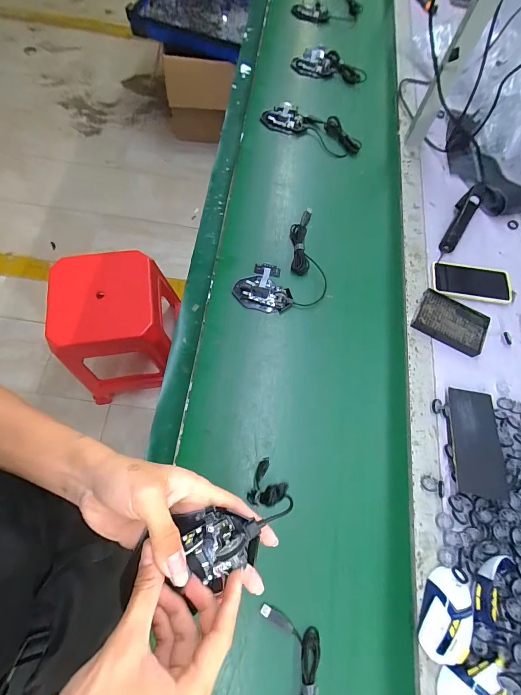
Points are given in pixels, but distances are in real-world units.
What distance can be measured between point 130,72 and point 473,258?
188.9 centimetres

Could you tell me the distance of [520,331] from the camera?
66.9 centimetres

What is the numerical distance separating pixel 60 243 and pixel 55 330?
82.2 cm

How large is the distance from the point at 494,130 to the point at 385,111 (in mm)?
278

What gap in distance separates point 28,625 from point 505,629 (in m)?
0.59

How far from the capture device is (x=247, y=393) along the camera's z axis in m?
0.60

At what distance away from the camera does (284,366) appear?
0.61m

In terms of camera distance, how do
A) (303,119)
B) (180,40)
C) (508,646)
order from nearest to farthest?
(508,646) < (303,119) < (180,40)

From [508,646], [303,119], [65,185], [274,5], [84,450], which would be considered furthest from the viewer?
[65,185]

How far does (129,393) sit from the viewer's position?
121.7 cm

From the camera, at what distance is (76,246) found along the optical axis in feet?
4.84

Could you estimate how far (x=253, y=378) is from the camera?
0.61 m

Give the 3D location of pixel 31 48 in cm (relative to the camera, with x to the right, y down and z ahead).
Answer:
(-118.7, -154.8, 172.2)

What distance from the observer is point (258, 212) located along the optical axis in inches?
29.08

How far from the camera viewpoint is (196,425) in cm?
58.1

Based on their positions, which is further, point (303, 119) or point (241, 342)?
point (303, 119)

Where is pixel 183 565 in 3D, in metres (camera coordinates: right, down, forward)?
(-0.058, 0.163, 0.248)

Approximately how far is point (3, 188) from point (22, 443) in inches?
70.89

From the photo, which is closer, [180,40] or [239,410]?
[239,410]

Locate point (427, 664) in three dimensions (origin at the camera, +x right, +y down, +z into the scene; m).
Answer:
(0.239, 0.451, 0.474)

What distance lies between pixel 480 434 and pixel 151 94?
201.6cm

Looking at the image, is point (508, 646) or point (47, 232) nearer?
point (508, 646)

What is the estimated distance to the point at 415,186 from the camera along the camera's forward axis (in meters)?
0.80
